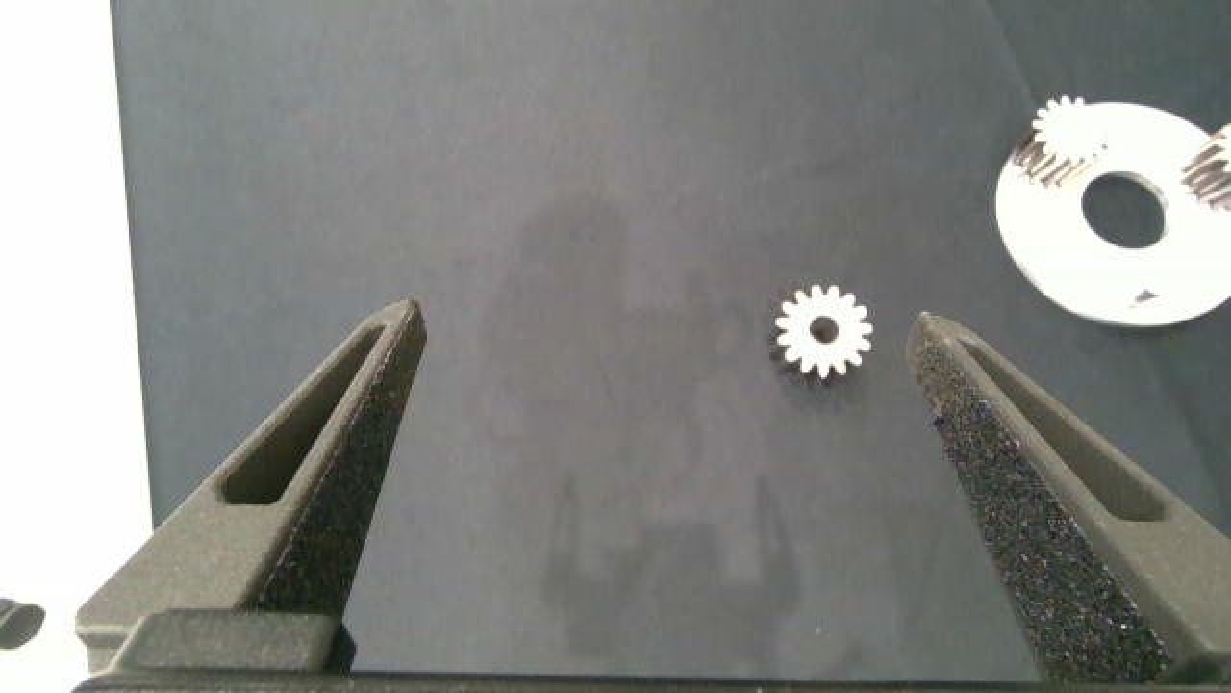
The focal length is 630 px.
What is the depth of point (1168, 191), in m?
0.359
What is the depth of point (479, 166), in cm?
39.8
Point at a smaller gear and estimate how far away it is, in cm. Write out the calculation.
Position in the image: (822, 328)
Edge pixels: (779, 328), (867, 336)
Size in pixels = sqrt((867 - 779)^2 + (336 - 328)^2) = 88 px
Actual size ≈ 4.6 cm
Depth = focal length * actual size / size in pixels = 630 * 4.6 / 88 = 32.9 cm
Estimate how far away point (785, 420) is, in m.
0.347
